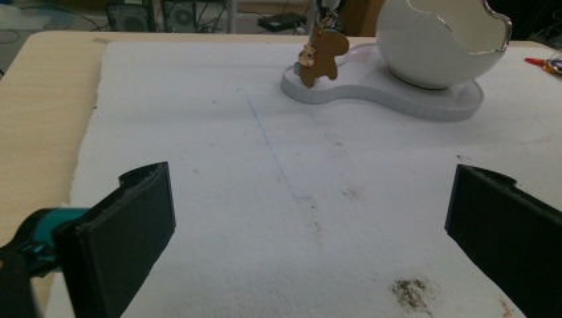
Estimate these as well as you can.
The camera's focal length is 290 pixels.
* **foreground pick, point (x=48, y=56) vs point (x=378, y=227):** point (x=378, y=227)
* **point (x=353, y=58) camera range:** 35.6 cm
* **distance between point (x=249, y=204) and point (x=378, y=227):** 8.7 cm
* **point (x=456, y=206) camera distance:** 8.6 cm
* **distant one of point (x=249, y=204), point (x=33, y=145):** point (x=33, y=145)
